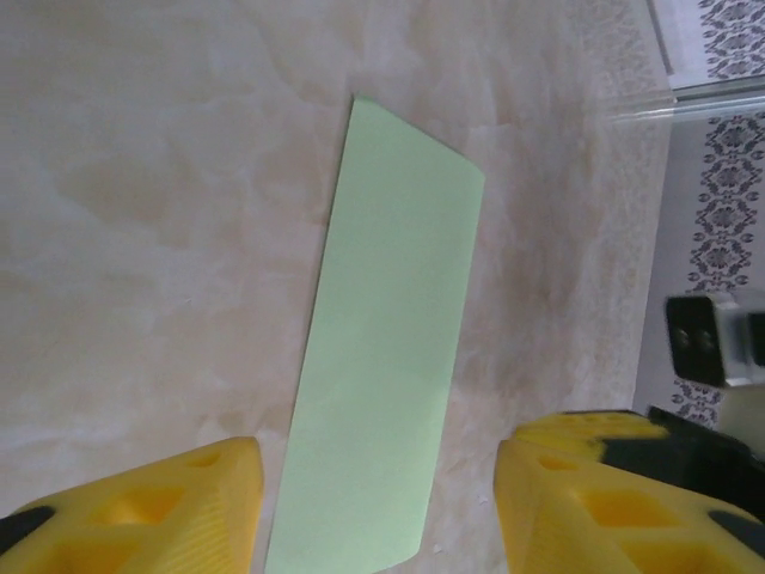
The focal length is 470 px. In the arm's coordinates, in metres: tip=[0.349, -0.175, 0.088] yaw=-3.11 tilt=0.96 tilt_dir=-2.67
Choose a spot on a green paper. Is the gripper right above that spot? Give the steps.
Green paper: at (378, 365)
Where the gripper would land: (185, 391)
Gap right in the picture ≈ 0.089 m
Gap up in the picture ≈ -0.009 m (as if seen from straight overhead; perspective puts the point's pixel above the landing spot)
Picture right, in the arm's axes = (cos(yaw), sin(yaw)) = (cos(-3.11), sin(-3.11)) = (-1.000, -0.032)
Picture up, in the arm's axes = (-sin(yaw), cos(yaw)) = (0.032, -1.000)
Move = gap right × picture right + gap up × picture up = 0.089 × (-1.000, -0.032) + (-0.009) × (0.032, -1.000) = (-0.089, 0.006) m
Goal = tip + move = (0.349, -0.175) + (-0.089, 0.006) = (0.260, -0.169) m
Length of the move = √((-0.089)² + 0.006²) = 0.089 m
Lined up (within 0.02 m)? 0.089 ≥ 0.02, so no
